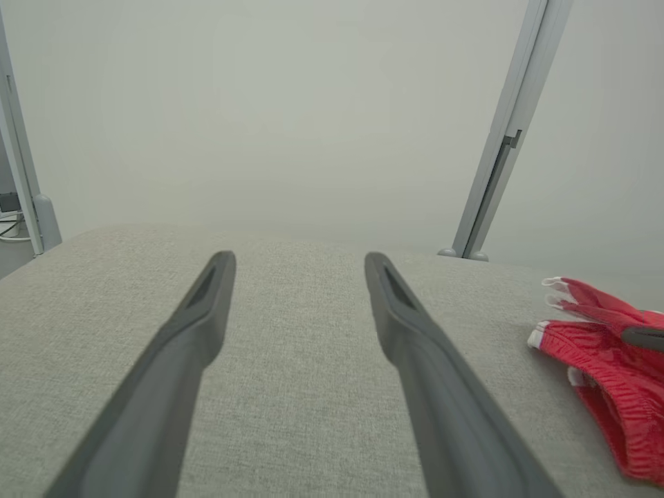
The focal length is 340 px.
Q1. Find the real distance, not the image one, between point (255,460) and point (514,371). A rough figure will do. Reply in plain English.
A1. Point (255,460) and point (514,371) are 21 centimeters apart.

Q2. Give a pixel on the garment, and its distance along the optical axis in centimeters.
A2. (629,408), 21 centimeters

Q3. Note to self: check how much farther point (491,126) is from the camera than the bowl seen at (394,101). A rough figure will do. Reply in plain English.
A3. I can't spot any bowl.

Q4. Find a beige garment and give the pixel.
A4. I can't answer that: there isn't a beige garment in the photo.

